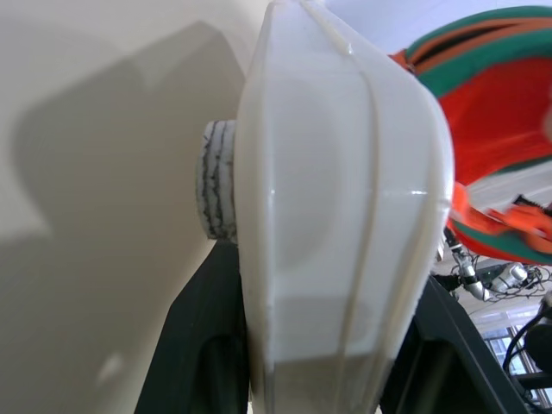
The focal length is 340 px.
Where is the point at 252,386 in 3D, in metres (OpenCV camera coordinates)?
(-0.005, 0.036, 0.068)

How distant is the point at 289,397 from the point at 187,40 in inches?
5.30

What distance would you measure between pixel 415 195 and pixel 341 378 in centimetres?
3.6

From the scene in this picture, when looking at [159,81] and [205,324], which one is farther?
[159,81]

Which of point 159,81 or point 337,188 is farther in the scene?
point 159,81

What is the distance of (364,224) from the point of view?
0.178ft

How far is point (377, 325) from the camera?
58 mm

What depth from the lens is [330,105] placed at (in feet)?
0.186

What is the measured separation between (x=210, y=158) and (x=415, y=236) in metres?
0.037

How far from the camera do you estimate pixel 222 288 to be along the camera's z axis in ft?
0.224

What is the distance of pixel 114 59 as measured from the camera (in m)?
0.105

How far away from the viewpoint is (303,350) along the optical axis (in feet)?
0.193

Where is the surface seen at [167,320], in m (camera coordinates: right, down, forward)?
(-0.020, 0.021, 0.063)

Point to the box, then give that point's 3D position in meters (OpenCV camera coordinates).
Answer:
(345, 216), at (0.011, 0.001, 0.054)

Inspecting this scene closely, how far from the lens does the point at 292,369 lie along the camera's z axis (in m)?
0.061

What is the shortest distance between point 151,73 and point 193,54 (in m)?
0.030

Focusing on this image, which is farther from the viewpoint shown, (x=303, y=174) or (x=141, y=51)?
(x=141, y=51)

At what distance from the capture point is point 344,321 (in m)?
0.057
